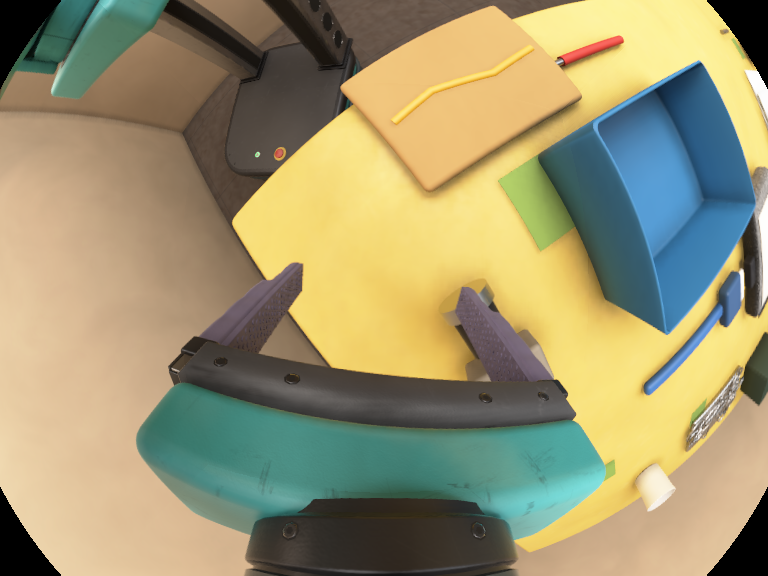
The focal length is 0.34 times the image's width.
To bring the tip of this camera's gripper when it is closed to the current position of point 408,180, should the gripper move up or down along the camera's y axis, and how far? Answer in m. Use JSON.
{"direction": "up", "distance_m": 0.126}

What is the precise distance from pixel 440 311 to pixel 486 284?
0.052 m

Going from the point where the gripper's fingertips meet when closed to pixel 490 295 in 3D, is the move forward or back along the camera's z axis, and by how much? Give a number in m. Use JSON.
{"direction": "forward", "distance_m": 0.023}

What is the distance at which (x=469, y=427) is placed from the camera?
0.204 ft

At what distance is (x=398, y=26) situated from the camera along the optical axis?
76.1 centimetres

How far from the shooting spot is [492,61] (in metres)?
0.207

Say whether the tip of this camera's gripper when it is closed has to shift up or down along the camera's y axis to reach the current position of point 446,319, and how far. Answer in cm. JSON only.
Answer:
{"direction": "down", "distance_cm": 3.0}

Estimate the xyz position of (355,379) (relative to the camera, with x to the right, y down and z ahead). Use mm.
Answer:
(-8, 27, 73)

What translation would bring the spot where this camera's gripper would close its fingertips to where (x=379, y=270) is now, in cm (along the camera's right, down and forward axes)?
(-0.4, -2.2, 11.0)

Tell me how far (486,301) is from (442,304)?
0.173 ft

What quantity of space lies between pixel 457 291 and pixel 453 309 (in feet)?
0.150

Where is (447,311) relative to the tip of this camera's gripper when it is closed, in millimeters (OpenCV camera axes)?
(61, 22, 31)

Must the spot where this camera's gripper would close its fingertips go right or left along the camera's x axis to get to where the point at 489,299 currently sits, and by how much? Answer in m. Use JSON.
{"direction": "right", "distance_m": 0.100}

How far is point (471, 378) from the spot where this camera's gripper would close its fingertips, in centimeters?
15.0

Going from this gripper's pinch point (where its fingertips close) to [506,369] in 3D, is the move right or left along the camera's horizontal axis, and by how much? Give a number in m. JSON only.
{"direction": "right", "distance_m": 0.065}

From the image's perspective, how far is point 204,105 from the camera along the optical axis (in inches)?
39.22

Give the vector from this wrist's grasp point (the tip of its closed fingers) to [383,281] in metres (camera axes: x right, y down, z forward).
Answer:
(0.001, -0.008, 0.113)

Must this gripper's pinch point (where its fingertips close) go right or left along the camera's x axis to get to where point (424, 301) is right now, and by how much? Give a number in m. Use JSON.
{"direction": "right", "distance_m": 0.052}

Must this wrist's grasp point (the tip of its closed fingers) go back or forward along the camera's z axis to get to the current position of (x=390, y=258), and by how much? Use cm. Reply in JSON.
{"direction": "forward", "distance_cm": 10.4}

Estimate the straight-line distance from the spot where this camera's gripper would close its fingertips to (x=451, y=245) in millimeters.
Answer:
129
